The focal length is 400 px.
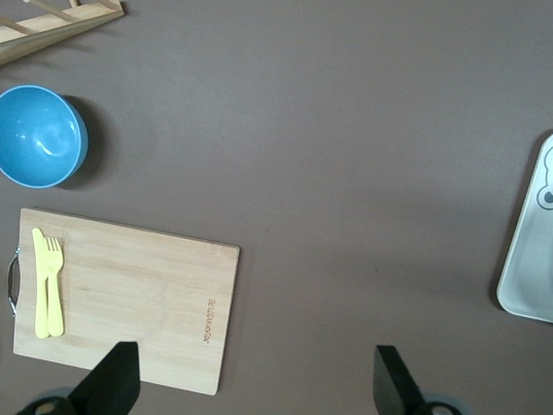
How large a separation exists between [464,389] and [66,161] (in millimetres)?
678

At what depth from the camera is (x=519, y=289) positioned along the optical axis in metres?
0.56

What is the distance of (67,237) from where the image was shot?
1.941 feet

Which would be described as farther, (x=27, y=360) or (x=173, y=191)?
(x=27, y=360)

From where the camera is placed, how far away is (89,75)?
0.57 m

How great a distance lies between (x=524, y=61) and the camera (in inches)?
20.53

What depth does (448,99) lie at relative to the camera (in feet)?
1.76

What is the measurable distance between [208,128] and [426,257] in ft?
1.19

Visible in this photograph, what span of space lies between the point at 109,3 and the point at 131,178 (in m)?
0.23

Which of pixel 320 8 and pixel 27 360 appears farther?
pixel 27 360

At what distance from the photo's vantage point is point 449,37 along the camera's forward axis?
1.722 ft

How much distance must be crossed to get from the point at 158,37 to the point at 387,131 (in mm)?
341

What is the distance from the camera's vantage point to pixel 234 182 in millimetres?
574

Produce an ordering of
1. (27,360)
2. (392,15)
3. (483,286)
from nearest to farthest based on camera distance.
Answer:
(392,15) < (483,286) < (27,360)

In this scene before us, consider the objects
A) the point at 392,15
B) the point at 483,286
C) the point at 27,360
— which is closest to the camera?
the point at 392,15

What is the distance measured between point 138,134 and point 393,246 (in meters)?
0.40

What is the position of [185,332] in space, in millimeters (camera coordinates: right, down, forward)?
(-136, 188, 598)

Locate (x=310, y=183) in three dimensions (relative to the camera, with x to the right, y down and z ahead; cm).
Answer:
(4.8, -3.3, 56.5)

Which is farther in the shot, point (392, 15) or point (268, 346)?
point (268, 346)

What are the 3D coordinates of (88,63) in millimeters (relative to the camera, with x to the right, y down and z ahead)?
(-266, -203, 568)

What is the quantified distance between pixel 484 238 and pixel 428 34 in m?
0.29

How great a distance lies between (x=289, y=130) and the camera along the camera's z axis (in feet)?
1.83

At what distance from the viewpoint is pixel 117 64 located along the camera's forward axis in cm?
56.4
